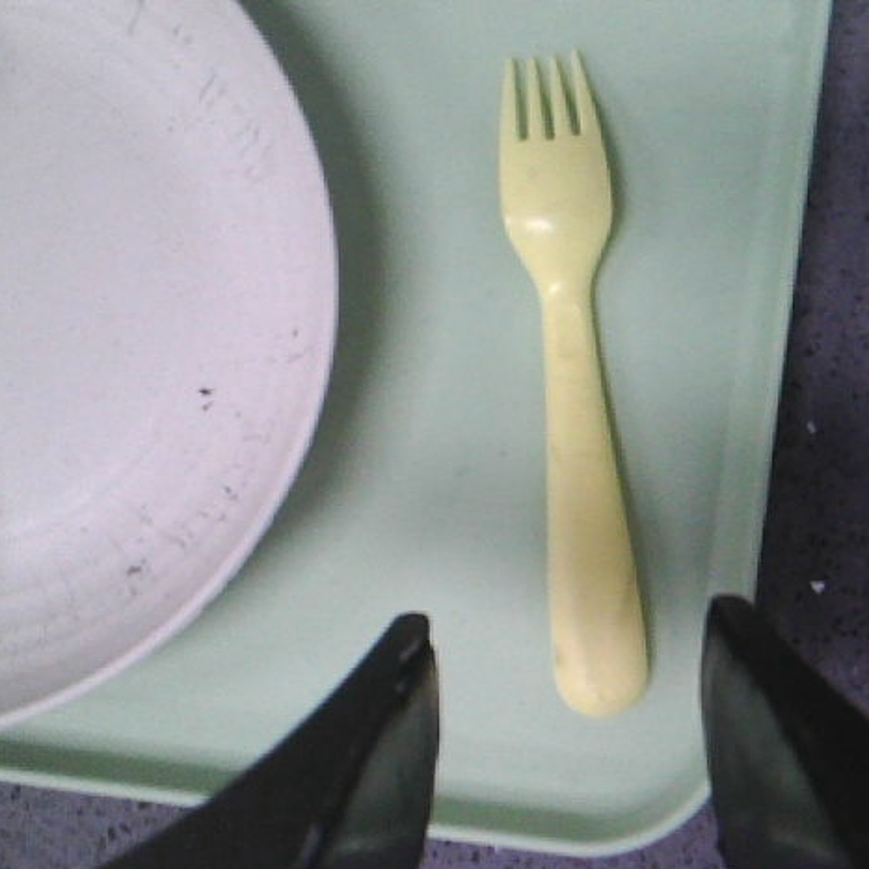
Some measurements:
[request] distance left right from fingers to the plate at pixel (155, 250) in centimetres? Format: JSON Use signs: + is left.
[reply] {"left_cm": 10.2}
[request] How far should the end effector advance along its axis to be level with the tray at pixel (412, 512) in centimetres? Format: JSON
[reply] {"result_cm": 10.2}
[request] How much left-right adjustment before the fingers are lined up with the fork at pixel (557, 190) in centimetres? Format: JSON Positive means left.
[reply] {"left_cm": 0.6}
[request] Compute the lateral displacement of the tray at pixel (412, 512) from the center of the fingertips. I need it in centimetres. Format: JSON Count left as positive.
[reply] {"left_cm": 4.1}
[request] How far must the end effector move forward until its tips are level with the fork in centimetres? Format: JSON
[reply] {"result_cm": 12.6}
